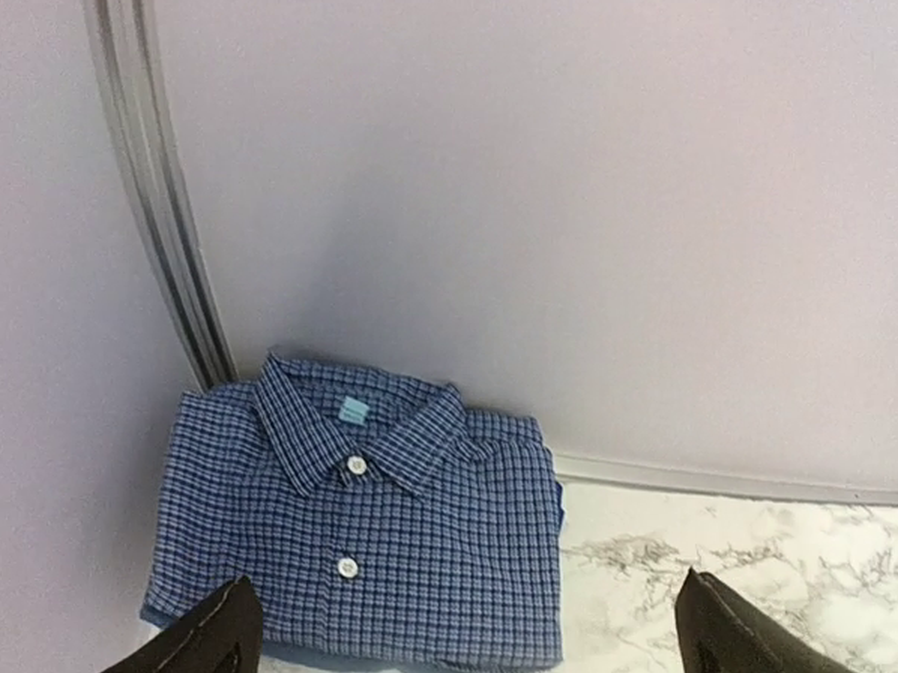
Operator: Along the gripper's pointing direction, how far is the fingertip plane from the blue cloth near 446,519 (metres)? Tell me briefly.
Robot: 0.203 m more.
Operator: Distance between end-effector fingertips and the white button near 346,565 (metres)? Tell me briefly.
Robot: Approximately 0.251 m.
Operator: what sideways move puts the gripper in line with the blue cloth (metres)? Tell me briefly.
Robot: Approximately 0.014 m to the left.
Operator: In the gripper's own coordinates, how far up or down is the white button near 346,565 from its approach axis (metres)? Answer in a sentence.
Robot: Move the gripper 0.174 m down.
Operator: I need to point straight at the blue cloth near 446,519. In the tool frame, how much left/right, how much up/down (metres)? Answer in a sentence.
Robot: The gripper should go 0.014 m to the left and 0.167 m down.
